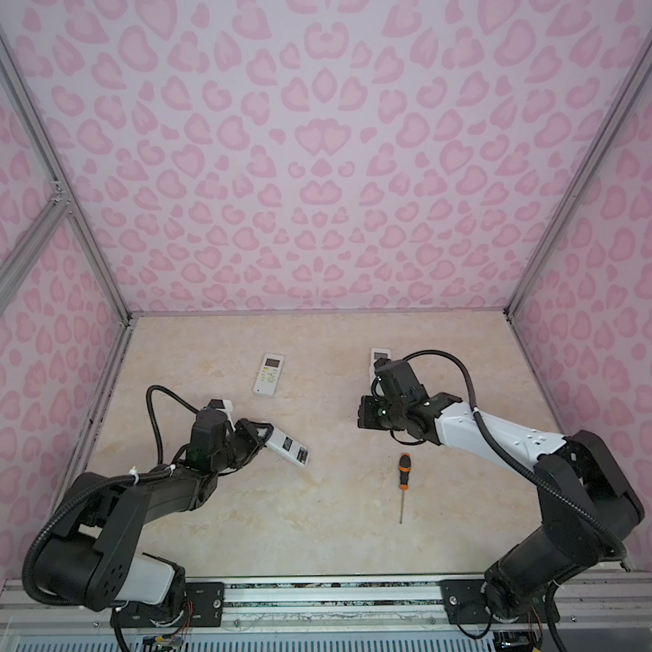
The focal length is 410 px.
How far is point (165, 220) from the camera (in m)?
1.024
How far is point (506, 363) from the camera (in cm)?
111.9
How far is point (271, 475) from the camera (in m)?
0.909
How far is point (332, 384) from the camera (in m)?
1.071
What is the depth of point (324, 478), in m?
0.905
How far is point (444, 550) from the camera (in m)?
0.818
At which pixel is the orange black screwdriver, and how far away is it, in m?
(404, 465), 0.914 m
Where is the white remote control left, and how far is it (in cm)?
(269, 372), 106.8 cm
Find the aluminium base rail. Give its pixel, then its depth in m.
(309, 604), 0.761 m
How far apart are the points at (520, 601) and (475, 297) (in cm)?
84.2
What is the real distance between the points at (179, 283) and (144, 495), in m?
0.803
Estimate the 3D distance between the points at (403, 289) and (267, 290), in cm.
40.4
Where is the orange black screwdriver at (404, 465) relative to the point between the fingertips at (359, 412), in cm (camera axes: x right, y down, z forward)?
10.0, 11.7, -0.9
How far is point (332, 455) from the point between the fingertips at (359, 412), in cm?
11.9
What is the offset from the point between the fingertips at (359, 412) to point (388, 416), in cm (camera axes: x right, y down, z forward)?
3.5, -1.5, -14.0
